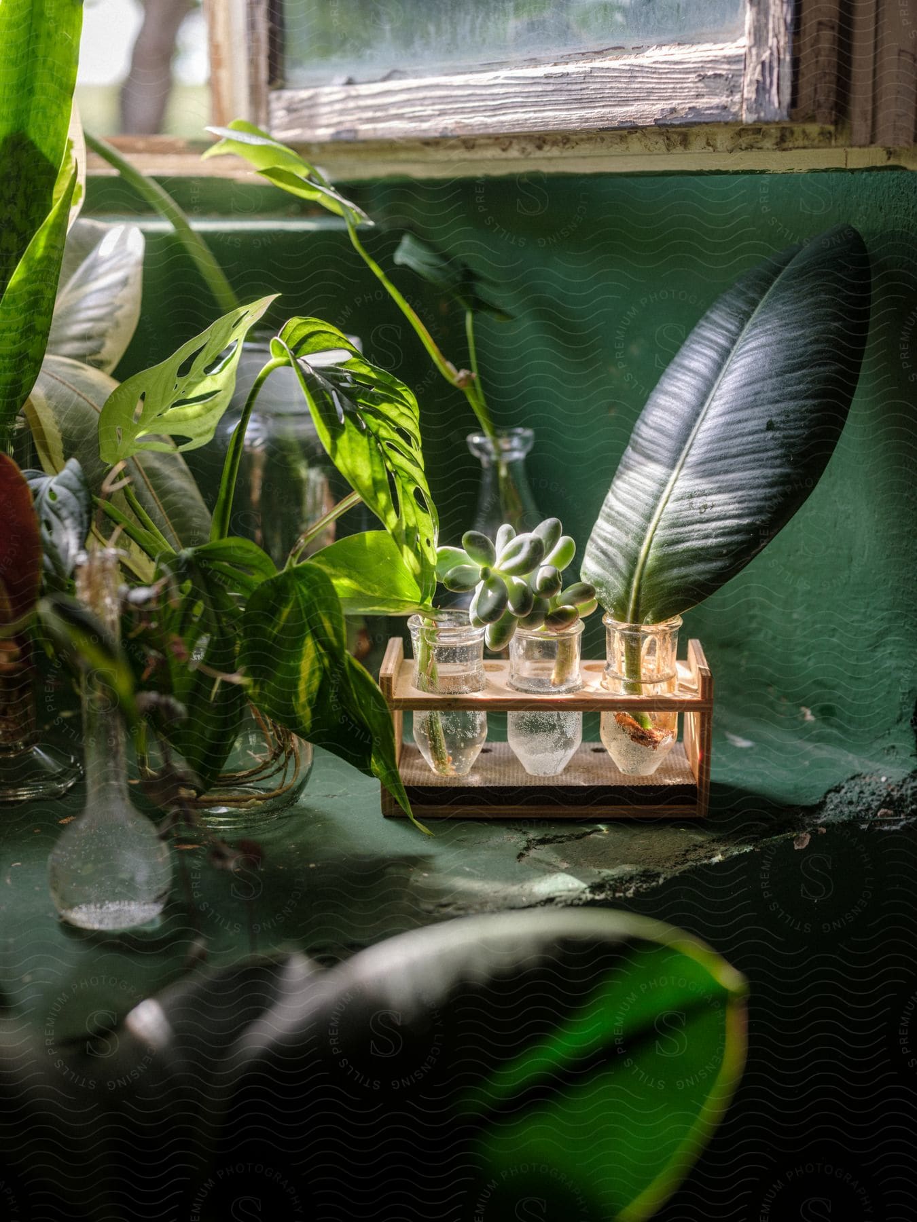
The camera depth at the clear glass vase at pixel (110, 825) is 0.655 metres.
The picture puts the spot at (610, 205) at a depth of 0.739 metres.
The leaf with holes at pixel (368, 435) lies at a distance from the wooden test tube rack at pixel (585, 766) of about 0.180 metres.
